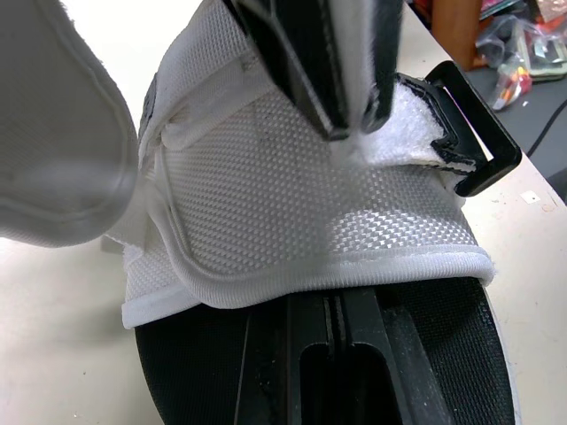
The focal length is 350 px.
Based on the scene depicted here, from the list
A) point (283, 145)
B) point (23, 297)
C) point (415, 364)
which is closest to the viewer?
point (415, 364)

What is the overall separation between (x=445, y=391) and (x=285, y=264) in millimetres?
50

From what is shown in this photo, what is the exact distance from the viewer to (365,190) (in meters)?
0.073

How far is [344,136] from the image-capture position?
5.9 centimetres

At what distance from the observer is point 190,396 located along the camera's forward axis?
0.282 ft

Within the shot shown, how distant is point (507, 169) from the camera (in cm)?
8.1

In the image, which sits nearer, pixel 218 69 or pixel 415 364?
pixel 415 364

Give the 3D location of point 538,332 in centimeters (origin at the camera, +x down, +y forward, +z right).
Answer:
(3.5, 10.0, 7.4)

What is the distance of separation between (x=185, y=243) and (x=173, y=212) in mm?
12

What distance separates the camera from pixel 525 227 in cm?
12.3

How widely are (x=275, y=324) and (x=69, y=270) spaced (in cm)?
12.3

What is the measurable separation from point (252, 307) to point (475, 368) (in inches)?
2.25

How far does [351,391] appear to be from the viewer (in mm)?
62

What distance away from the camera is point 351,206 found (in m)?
0.072

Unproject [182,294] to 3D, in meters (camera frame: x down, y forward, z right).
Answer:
(0.021, 0.088, -0.026)

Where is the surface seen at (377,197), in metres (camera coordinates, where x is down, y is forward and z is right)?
(-0.003, 0.073, 0.020)

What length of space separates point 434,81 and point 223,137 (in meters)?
0.059

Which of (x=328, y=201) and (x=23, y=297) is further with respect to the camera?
(x=23, y=297)

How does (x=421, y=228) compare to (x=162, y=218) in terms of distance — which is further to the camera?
(x=162, y=218)

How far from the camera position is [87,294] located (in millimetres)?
140

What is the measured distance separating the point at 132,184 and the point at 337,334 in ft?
0.204

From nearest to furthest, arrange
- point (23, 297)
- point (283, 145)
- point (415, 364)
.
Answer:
point (415, 364) → point (283, 145) → point (23, 297)

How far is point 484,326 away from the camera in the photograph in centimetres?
8.8
